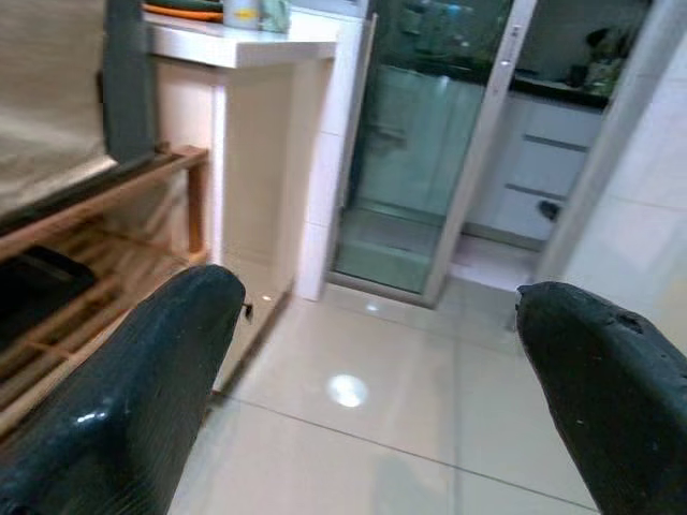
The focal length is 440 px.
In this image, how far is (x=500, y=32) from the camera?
3.685 ft

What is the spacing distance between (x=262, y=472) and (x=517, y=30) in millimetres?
1179

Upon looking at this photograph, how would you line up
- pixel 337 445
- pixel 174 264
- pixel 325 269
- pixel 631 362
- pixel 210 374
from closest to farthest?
pixel 631 362 → pixel 210 374 → pixel 174 264 → pixel 337 445 → pixel 325 269

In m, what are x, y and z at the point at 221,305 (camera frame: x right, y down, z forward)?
(-0.026, 0.011, 0.090)

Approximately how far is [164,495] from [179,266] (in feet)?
2.227

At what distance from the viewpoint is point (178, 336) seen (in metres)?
0.070

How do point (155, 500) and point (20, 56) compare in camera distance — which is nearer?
point (155, 500)

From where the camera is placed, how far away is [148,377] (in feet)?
0.201

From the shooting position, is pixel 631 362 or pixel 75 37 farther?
pixel 75 37

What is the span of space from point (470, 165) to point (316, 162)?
1.460 ft

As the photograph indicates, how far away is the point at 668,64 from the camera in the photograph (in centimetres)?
93.7

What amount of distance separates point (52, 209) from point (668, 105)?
1152 millimetres

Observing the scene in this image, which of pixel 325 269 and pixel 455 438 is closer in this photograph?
pixel 455 438

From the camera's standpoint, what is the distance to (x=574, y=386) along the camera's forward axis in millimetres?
80

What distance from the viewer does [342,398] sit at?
101.6 centimetres

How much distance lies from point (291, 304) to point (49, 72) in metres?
0.973

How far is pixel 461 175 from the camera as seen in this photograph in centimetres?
126.1

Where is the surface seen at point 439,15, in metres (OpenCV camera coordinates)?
(0.249, -0.621, 1.139)

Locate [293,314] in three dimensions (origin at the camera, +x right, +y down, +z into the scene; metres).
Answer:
(-0.147, 0.182, 1.242)

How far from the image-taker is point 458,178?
1.274m

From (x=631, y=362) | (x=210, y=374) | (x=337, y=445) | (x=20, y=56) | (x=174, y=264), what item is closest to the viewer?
(x=631, y=362)

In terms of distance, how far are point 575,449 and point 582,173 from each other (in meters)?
1.282

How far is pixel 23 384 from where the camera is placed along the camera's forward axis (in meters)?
0.450
